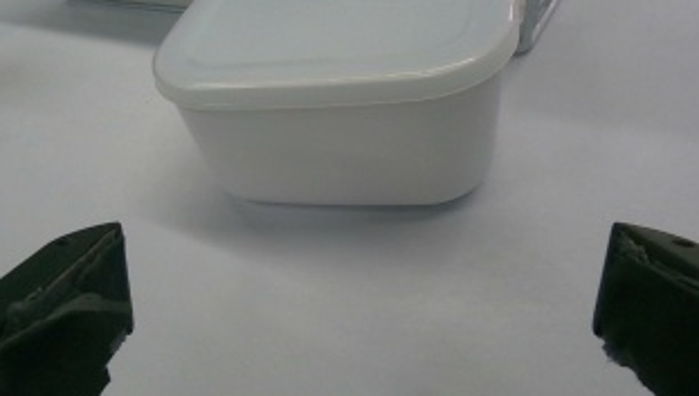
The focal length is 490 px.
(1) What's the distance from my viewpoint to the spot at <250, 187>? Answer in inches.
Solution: Roughly 7.8 in.
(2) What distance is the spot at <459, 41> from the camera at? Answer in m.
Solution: 0.152 m or so.
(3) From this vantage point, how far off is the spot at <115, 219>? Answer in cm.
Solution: I'd estimate 21.9 cm.
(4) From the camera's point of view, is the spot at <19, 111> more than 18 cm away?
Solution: Yes
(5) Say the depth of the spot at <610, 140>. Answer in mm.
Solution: The camera is 205 mm from the spot at <610, 140>.
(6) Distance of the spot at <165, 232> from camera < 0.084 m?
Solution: No
